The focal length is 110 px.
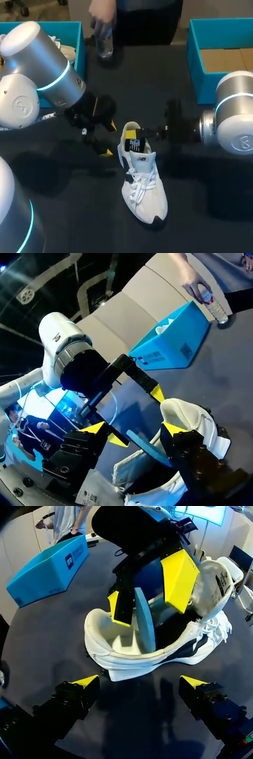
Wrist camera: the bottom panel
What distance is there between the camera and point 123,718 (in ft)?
0.490

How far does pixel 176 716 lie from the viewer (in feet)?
0.460

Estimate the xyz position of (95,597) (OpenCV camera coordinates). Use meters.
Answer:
(-0.090, -0.100, 0.296)

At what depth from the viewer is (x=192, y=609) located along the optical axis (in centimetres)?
13.6

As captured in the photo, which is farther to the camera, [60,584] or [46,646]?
[60,584]

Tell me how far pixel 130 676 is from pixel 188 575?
0.164m

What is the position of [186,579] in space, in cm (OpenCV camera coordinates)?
(4.0, -3.7, 6.2)

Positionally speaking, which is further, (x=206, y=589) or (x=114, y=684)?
(x=114, y=684)

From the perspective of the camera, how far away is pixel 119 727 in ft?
0.462

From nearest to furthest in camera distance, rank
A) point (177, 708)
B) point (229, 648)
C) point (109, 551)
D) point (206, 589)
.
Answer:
1. point (206, 589)
2. point (177, 708)
3. point (229, 648)
4. point (109, 551)

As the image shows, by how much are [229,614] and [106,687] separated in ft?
1.346

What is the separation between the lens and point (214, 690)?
53mm

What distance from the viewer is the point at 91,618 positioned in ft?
0.360

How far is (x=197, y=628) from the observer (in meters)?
0.107

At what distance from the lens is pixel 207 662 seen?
183 mm

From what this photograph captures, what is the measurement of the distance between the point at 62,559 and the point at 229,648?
1.863 feet

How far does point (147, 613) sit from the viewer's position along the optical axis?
0.105 metres

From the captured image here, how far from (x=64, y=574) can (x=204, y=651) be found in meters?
0.451

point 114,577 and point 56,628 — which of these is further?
point 114,577

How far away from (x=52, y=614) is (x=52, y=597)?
3.78 inches

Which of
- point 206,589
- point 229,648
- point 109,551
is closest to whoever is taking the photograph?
point 206,589

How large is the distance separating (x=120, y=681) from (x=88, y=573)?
392 millimetres

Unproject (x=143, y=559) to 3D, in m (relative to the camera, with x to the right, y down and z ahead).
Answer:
(0.019, -0.092, 0.117)
